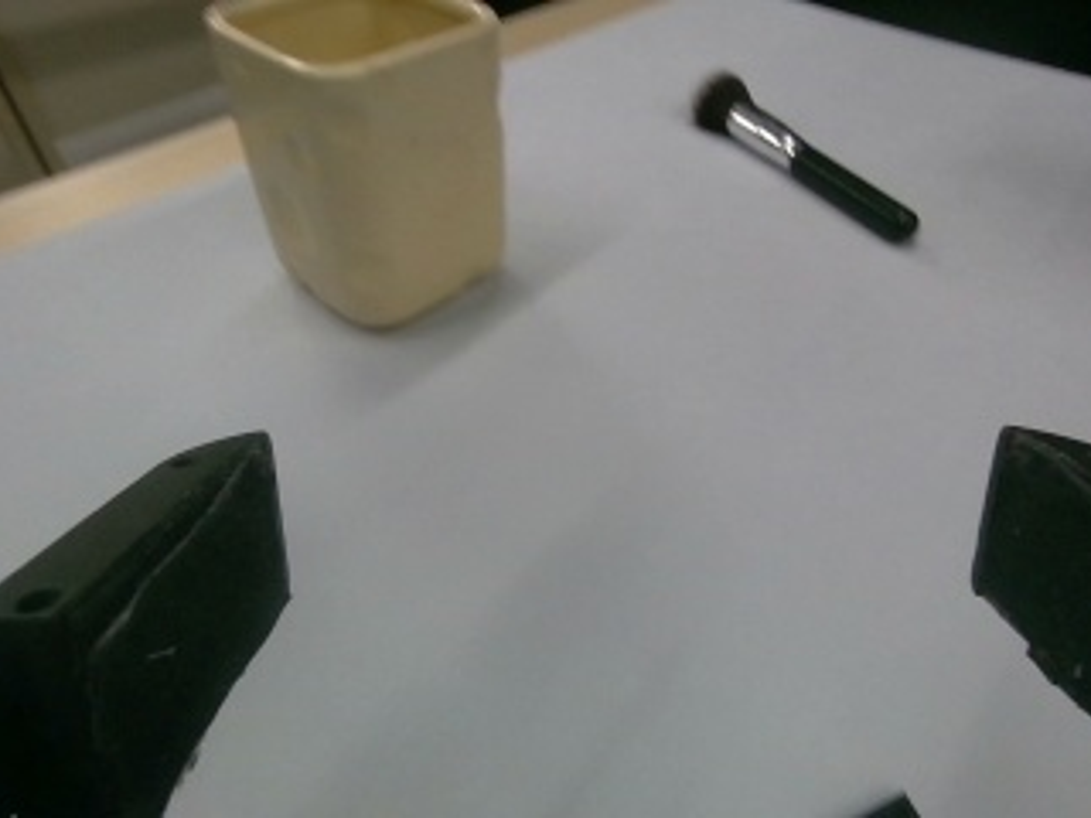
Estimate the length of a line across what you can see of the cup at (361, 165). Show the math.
Actual size: about 9.5 cm
Edges: (250, 165), (502, 165)
Size in pixels = 502 - 250 = 252 px
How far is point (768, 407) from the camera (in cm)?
28.0
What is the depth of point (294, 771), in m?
0.187
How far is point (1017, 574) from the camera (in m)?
0.084
